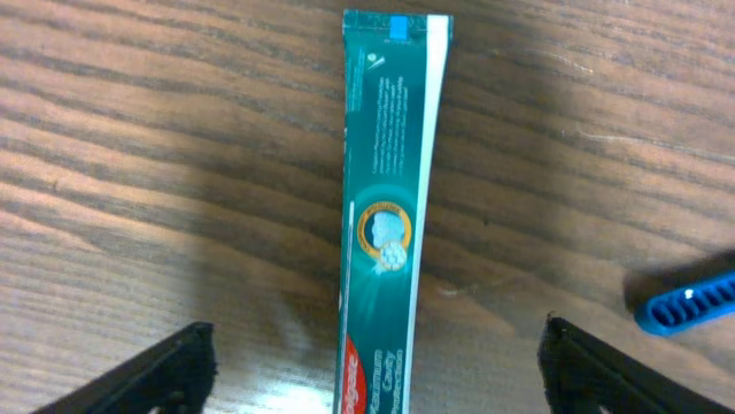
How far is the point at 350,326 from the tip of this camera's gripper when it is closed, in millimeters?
7

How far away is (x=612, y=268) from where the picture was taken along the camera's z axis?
0.124 m

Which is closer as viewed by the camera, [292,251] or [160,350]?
[160,350]

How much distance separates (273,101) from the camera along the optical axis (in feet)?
0.398

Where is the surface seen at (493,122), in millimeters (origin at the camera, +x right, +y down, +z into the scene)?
(41, -28, 123)

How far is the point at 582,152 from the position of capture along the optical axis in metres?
0.124

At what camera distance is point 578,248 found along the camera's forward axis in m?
0.124

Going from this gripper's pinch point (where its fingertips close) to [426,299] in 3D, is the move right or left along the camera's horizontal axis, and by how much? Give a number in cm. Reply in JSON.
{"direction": "right", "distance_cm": 1.9}

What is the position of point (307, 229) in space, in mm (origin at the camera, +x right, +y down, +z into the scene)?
(-20, 7, 121)

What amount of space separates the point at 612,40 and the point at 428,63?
0.069 meters

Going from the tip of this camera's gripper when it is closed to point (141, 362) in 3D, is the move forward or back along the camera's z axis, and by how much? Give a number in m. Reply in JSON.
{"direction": "back", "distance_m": 0.024}

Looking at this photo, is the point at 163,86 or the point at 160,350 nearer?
the point at 160,350

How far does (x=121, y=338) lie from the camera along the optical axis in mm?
118

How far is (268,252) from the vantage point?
120 mm

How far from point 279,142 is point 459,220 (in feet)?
0.210

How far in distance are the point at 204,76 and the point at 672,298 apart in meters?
0.165

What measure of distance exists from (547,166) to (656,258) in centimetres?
4.9

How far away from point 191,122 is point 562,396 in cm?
12.9

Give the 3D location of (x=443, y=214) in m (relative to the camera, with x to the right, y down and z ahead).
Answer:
(0.024, 0.002, 0.122)

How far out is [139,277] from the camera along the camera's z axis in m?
0.119

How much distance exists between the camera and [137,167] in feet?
0.391

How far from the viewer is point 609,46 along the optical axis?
12.5 centimetres

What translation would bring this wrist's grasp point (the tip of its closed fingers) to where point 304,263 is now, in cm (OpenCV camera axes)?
(-2.0, -1.6, 2.5)

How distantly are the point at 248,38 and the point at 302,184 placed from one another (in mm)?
51

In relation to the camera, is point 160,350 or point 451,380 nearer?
point 160,350
